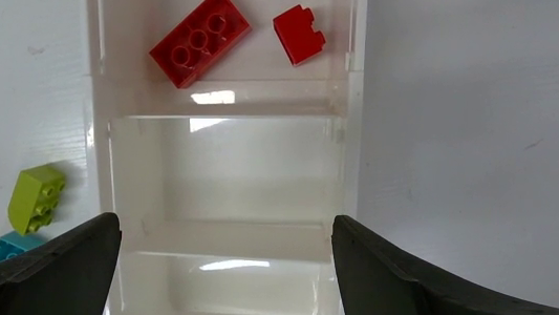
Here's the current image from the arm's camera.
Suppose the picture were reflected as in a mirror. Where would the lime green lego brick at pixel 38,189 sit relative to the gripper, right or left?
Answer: Right
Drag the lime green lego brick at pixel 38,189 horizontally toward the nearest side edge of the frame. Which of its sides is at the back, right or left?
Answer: Right
